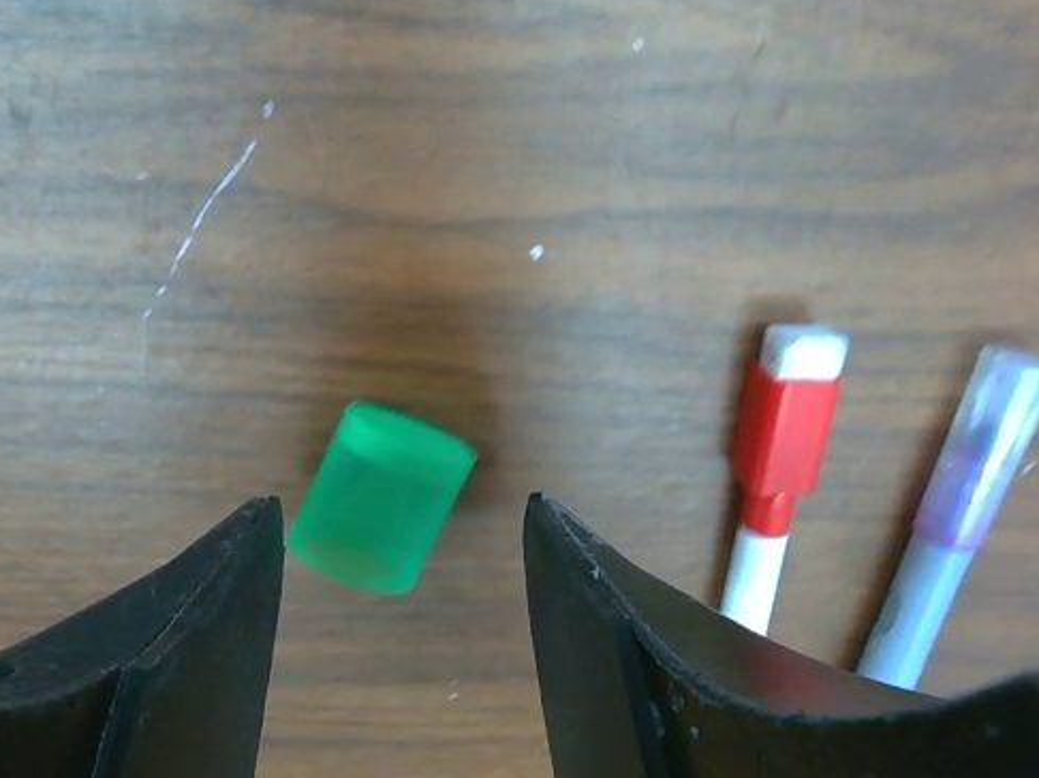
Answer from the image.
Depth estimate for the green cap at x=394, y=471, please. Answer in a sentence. I'd say 0.155 metres.
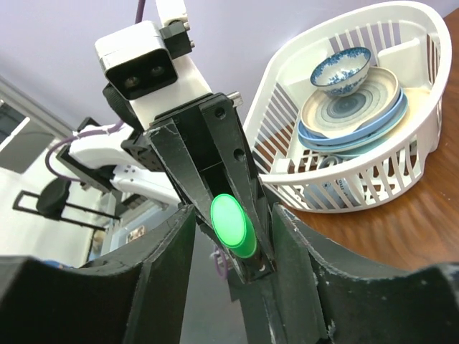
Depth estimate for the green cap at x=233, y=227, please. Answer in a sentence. I'd say 0.126 metres.
